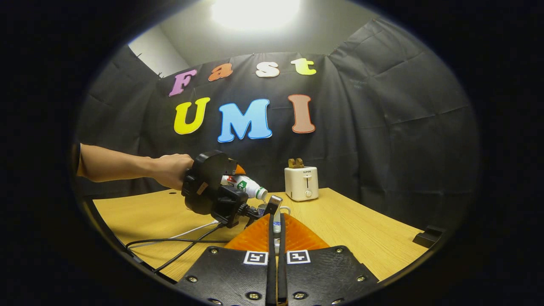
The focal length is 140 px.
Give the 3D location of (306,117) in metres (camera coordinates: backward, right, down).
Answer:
(-0.828, 0.218, -0.288)

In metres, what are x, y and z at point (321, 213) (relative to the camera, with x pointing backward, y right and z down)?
(-0.373, 0.153, 0.206)

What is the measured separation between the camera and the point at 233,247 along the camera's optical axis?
0.239ft

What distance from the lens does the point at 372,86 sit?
542mm

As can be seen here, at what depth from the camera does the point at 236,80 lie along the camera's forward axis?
2.977ft

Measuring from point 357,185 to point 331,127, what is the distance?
17.19 inches

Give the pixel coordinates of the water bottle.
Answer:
(248, 187)

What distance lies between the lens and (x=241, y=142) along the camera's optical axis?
32.64 inches

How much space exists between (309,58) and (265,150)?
104.4cm

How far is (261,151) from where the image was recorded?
0.825 meters

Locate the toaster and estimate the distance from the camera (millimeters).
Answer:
[301, 182], 549 millimeters

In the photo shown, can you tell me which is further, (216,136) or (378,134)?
(216,136)

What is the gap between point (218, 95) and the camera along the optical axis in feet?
2.889

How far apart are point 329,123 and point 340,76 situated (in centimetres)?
47.0

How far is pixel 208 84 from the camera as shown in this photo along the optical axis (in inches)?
35.94

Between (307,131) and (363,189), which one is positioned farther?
(307,131)

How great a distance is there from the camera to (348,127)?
0.713 metres

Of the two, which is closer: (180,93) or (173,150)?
(173,150)

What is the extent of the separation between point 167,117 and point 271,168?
988 mm
